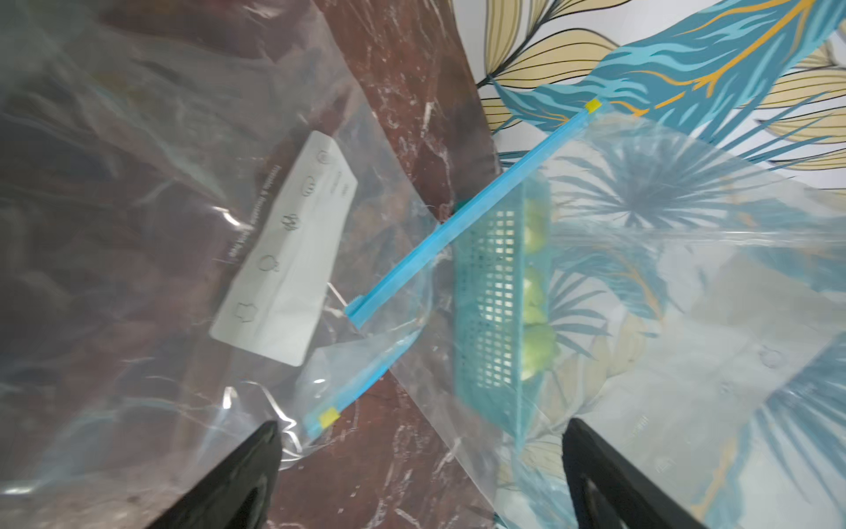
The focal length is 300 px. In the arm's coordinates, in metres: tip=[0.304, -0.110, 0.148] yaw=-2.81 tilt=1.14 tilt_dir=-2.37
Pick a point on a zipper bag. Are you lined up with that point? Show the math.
Zipper bag: pixel (136, 192)
Going straight down, the gripper lands at: (199, 358)
Offset right in the image: about -0.020 m
Offset up in the image: about 0.077 m
Image right, in the arm's axes = (cos(yaw), sin(yaw)) = (cos(-2.81), sin(-2.81)) = (-0.946, -0.326)
Image up, in the arm's axes = (-sin(yaw), cos(yaw)) = (0.326, -0.946)
Move = offset right * image right + offset up * image up = -0.020 * (-0.946, -0.326) + 0.077 * (0.326, -0.946) = (0.044, -0.066) m
Target = tip + move = (0.304, -0.110) + (0.044, -0.066) = (0.348, -0.176) m
Length of the move = sqrt(0.044^2 + (-0.066)^2) = 0.079 m
Lined up (within 0.02 m)? 0.079 >= 0.02, so no
